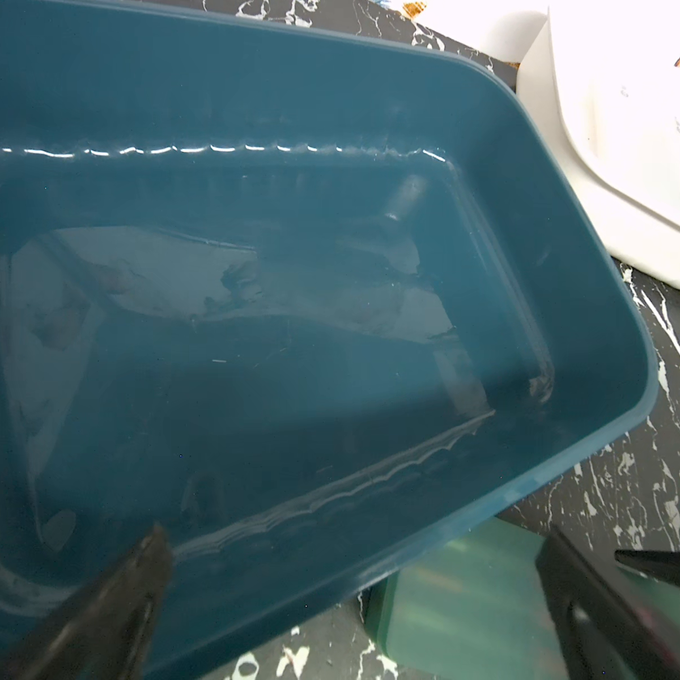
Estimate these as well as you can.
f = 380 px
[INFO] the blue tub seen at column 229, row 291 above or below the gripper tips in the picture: above
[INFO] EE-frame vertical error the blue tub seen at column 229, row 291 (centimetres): up by 1.1
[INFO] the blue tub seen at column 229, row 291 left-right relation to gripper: left
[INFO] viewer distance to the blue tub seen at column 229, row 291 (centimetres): 21.0
